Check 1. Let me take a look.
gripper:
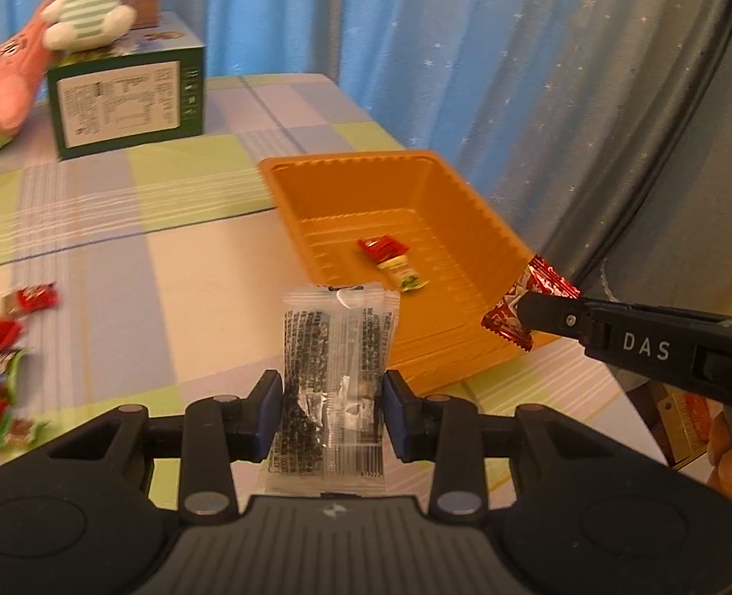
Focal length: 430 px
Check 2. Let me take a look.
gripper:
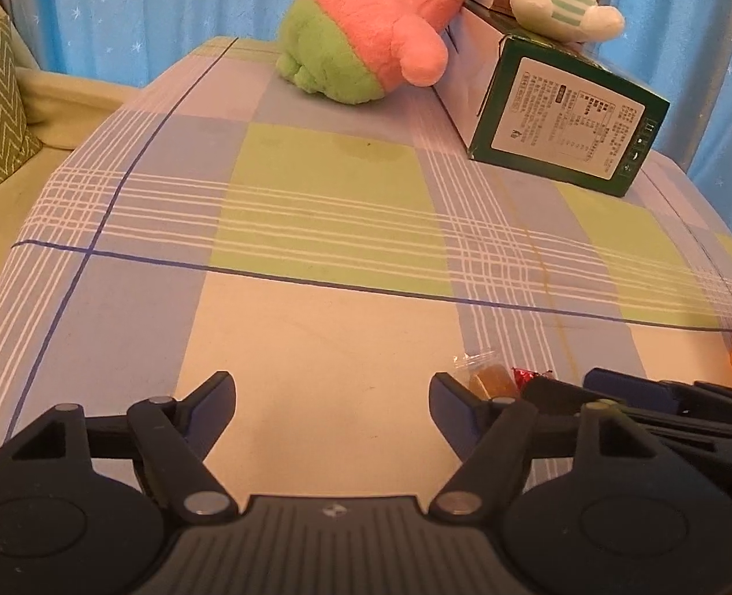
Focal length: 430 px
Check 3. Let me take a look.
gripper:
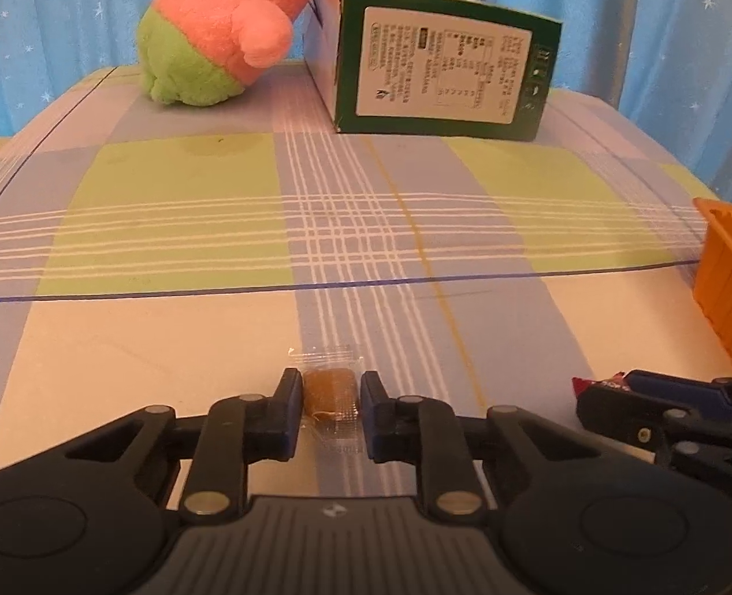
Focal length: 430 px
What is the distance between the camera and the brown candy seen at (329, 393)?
Approx. 140 mm.
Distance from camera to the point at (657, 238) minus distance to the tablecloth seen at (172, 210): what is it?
Approx. 57 mm.
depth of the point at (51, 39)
Approx. 605 mm.
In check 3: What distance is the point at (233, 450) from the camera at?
Approx. 77 mm.
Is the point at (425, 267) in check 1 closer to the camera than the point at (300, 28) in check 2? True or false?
False.
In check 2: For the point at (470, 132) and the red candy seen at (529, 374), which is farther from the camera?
The point at (470, 132).
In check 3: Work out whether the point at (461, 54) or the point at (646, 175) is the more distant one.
The point at (646, 175).
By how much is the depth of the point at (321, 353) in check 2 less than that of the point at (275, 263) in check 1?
185 mm.
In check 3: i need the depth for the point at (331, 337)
Approx. 201 mm.
